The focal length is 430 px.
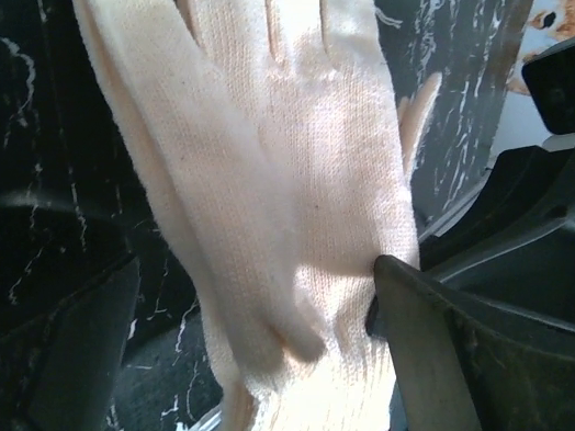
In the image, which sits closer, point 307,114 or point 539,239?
point 307,114

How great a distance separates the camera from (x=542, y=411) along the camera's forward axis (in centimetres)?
6.4

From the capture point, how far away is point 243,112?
0.397 feet

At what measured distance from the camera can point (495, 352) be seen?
76 mm

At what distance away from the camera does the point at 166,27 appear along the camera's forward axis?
0.107 meters

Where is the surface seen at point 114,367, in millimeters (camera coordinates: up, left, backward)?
(-45, 51, -123)

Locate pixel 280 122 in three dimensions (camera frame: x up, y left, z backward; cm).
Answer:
(2.8, 0.2, -12.9)

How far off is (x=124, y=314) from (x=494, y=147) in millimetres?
534

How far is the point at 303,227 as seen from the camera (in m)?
0.135

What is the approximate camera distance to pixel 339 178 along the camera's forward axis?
0.143 metres

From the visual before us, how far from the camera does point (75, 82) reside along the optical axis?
11.9cm

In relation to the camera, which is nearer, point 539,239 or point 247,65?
point 247,65

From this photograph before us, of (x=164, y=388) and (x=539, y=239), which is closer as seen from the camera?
(x=539, y=239)

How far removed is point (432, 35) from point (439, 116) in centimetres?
8.1

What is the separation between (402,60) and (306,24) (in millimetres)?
159

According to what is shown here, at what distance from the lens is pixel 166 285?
0.587 ft

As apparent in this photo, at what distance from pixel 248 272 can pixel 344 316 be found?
45 millimetres

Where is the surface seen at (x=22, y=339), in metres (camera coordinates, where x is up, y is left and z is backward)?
(-0.023, 0.048, -0.075)

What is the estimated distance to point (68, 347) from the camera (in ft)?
0.303

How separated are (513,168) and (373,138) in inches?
3.59

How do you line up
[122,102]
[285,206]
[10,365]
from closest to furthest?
[10,365], [122,102], [285,206]

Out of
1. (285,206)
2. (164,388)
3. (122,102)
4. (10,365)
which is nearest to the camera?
(10,365)
